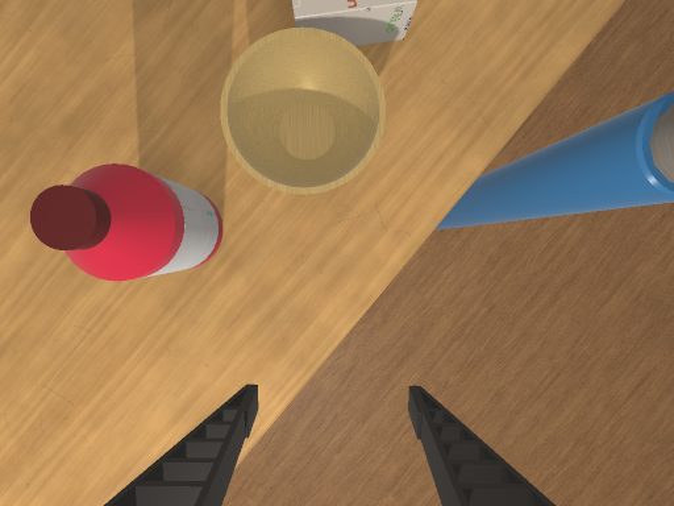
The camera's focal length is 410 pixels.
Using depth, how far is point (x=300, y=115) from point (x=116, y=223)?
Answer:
approx. 184 mm
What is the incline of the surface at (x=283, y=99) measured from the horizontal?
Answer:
approx. 50 deg
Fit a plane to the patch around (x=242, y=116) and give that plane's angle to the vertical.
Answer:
approx. 26 deg
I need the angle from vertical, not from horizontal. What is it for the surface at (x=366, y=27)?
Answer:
approx. 0 deg
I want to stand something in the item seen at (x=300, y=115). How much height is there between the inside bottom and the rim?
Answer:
approx. 53 mm
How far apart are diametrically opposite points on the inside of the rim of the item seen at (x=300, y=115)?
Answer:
approx. 106 mm
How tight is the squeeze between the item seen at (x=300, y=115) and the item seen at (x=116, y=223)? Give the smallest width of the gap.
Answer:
approx. 40 mm
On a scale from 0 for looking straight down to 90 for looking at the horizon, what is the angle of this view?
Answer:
approx. 2 deg
